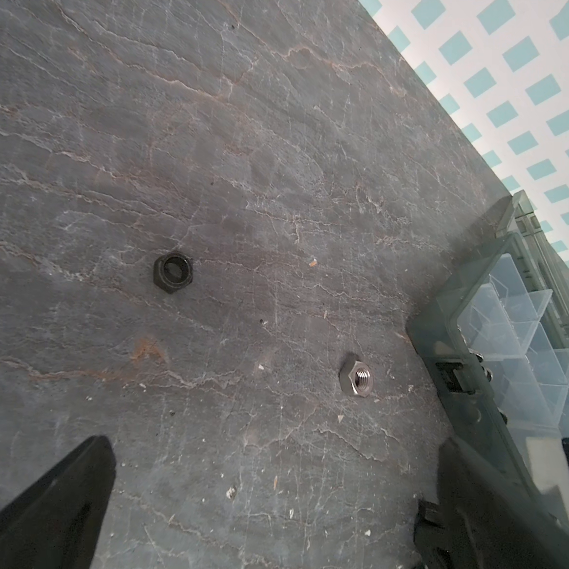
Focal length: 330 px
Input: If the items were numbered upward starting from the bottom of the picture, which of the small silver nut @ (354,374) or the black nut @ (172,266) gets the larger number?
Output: the black nut
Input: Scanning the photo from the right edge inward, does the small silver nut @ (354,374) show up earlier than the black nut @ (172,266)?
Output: yes
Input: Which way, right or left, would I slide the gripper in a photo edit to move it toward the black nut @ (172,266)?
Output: left
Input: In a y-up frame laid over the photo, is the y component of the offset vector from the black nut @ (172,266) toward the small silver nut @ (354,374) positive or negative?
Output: negative
